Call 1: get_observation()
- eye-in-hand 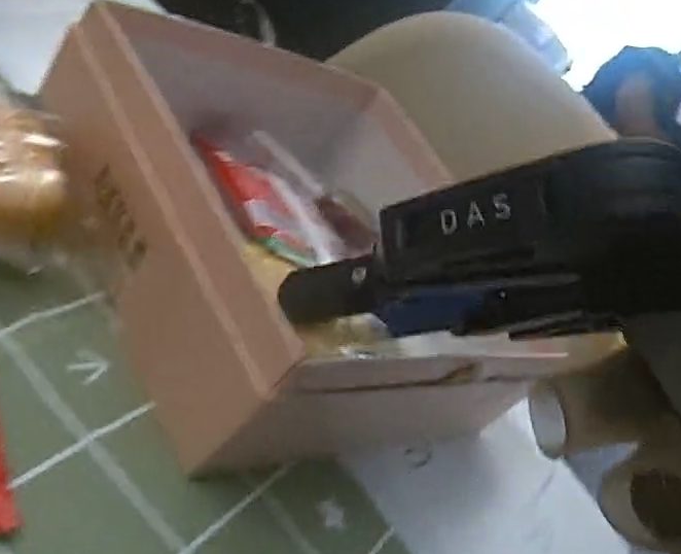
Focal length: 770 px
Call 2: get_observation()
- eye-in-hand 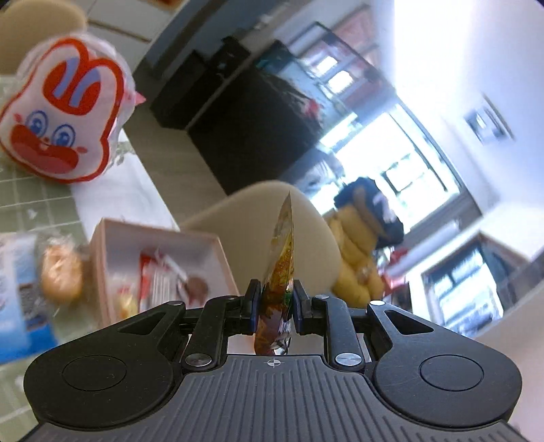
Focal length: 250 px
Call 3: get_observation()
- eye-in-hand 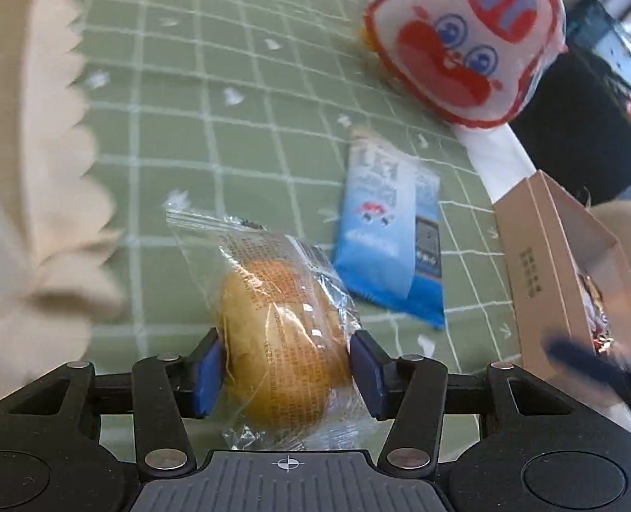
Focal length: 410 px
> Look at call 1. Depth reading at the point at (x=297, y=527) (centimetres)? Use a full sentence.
The camera sees the point at (x=297, y=527) at a depth of 27.5 cm.
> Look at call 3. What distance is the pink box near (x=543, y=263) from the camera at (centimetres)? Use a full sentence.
The distance from the camera to the pink box near (x=543, y=263) is 32.2 cm.
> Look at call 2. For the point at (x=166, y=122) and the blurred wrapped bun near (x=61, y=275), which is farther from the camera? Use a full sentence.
Of the point at (x=166, y=122) and the blurred wrapped bun near (x=61, y=275), the one sitting further away is the point at (x=166, y=122).
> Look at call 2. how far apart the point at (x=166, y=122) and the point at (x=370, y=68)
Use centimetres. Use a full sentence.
The segment joining the point at (x=166, y=122) and the point at (x=370, y=68) has a length of 184.6 cm.
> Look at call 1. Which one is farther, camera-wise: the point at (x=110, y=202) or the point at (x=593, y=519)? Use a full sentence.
Measured from the camera, the farther of the point at (x=110, y=202) and the point at (x=593, y=519) is the point at (x=593, y=519).
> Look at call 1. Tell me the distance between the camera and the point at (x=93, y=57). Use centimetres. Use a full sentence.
The point at (x=93, y=57) sits 30.9 cm from the camera.
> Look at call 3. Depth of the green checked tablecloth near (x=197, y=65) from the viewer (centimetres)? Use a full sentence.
In camera coordinates, the green checked tablecloth near (x=197, y=65) has a depth of 28.6 cm.
